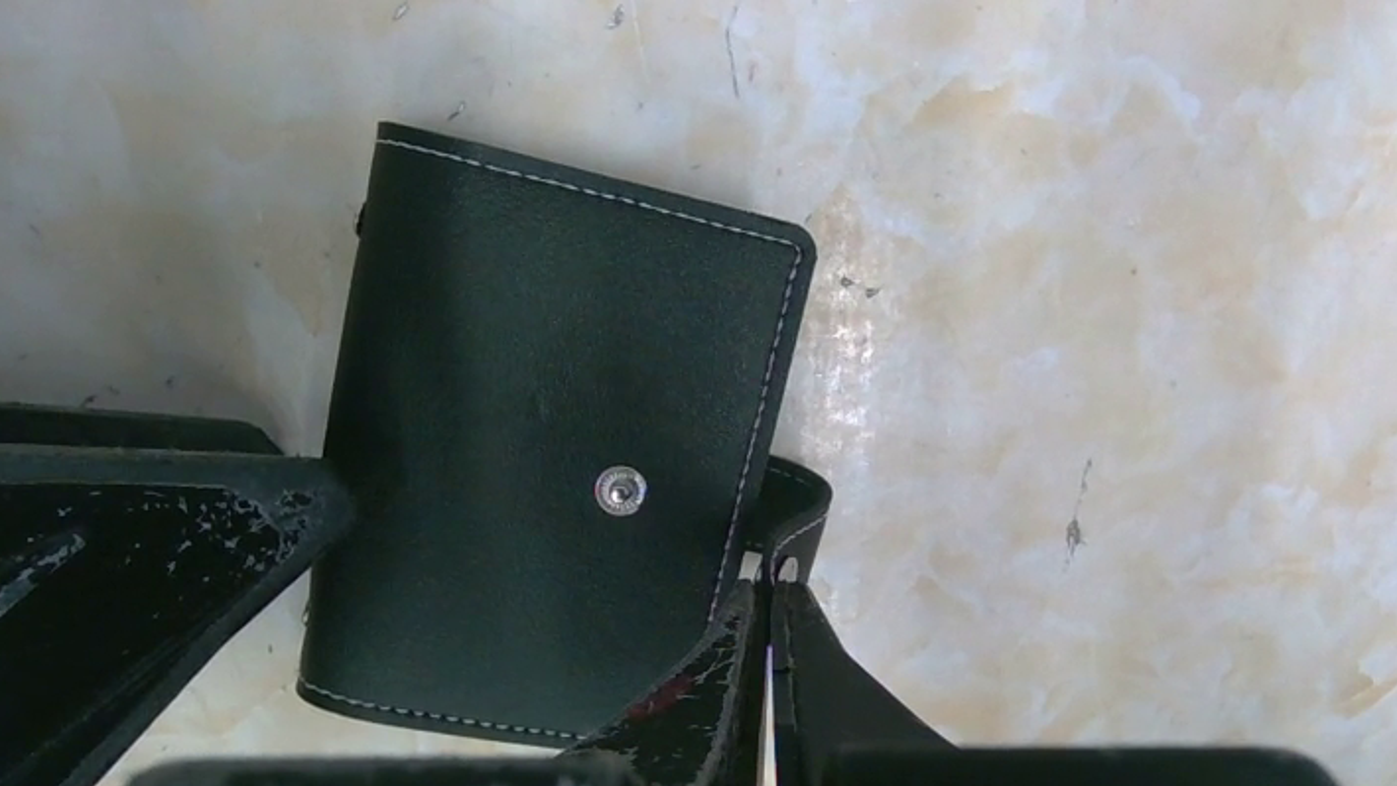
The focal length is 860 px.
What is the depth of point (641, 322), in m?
0.148
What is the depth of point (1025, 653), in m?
0.207
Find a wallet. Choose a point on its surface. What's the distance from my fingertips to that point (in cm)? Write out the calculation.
Where the fingertips would meet: at (776, 596), depth ≈ 14.9 cm
Wallet: at (574, 310), depth ≈ 14.6 cm
Ahead = object depth − fingertip depth = 14.6 − 14.9 = -0.3 cm
Right of the fingertips ≈ -3.5 cm
Down from the fingertips ≈ -4.9 cm
Distance = √(ahead² + right² + down²) = √((-0.3)² + (-3.5)² + (-4.9)²) = 6.0 cm
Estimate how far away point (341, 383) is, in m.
0.149
